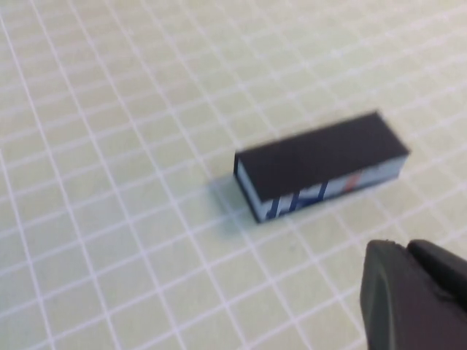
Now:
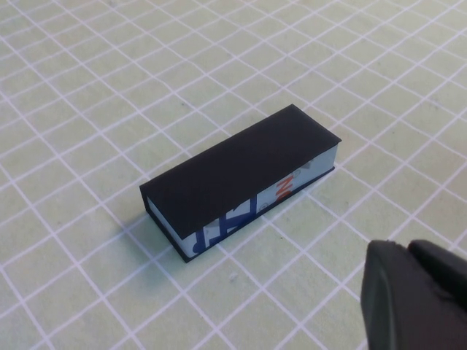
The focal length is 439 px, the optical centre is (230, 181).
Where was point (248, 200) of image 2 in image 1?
[320, 184]
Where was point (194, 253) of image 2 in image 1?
[266, 217]
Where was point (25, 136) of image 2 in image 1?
[146, 86]
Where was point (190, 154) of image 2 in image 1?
[277, 134]
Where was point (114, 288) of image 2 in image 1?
[199, 228]
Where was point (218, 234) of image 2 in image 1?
[288, 207]
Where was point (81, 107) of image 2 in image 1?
[194, 71]
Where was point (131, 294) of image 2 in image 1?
[211, 237]
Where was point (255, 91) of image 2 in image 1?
[346, 89]
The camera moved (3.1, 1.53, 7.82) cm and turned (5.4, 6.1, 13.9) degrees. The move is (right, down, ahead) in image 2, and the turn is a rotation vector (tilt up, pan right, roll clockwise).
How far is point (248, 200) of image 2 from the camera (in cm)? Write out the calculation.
Match in image 1: (320, 184)
Lens distortion: small
Without the rotation = (320, 184) rotated by (-5.4, -6.1, -13.9) degrees = (276, 209)
Disparity in x = 276 - 248 = 28 px
Pixels from centre = 276 - 230 = 46 px
Depth = (focal length · move right - pixels from centre · move ahead) / disparity = (439 · 3.1 - 46 · 7.82) / 28 = (1360.9 - 359.72) / 28 = 1001.18 / 28 = 35.8 cm
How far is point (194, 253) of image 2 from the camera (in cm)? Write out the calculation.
Match in image 1: (266, 217)
Lens distortion: small
Without the rotation = (266, 217) rotated by (-5.4, -6.1, -13.9) degrees = (232, 254)
Disparity in x = 232 - 194 = 38 px
Pixels from centre = 232 - 230 = 2 px
Depth = (focal length · move right - pixels from centre · move ahead) / disparity = (439 · 3.1 - 2 · 7.82) / 38 = (1360.9 - 15.64) / 38 = 1345.26 / 38 = 35.4 cm
